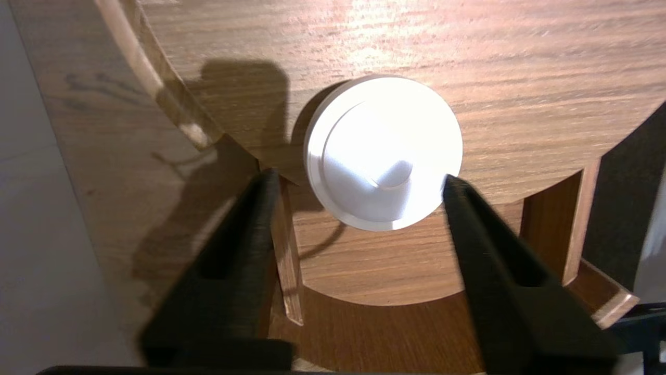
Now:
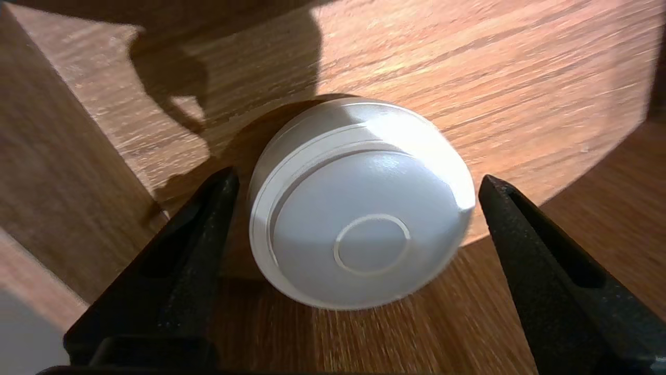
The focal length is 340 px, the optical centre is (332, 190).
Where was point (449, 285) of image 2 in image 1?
[423, 319]
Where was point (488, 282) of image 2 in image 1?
[441, 321]
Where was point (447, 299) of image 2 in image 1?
[421, 325]
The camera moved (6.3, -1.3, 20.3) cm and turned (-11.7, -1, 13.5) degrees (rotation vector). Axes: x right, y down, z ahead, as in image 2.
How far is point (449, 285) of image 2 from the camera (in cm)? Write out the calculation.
Same point in image 1: (423, 319)
Lens distortion: small
Without the rotation = (423, 319) rotated by (11.7, 1, -13.5) degrees = (443, 221)
Disparity in y = 221 − 285 = -64 px
Pixels from centre = 221 − 190 = 31 px
Depth = (focal length × move down − pixels from centre × move ahead) / disparity = (340 × (-1.3) − 31 × 20.3) / (-64) = (-442 − 629.3) / (-64) = -1071.3 / (-64) = 16.7 cm
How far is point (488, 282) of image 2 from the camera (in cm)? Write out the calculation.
Same point in image 1: (441, 321)
Lens distortion: small
Without the rotation = (441, 321) rotated by (11.7, 1, -13.5) degrees = (461, 219)
Disparity in y = 219 − 282 = -63 px
Pixels from centre = 219 − 190 = 29 px
Depth = (focal length × move down − pixels from centre × move ahead) / disparity = (340 × (-1.3) − 29 × 20.3) / (-63) = (-442 − 588.7) / (-63) = -1030.7 / (-63) = 16.4 cm
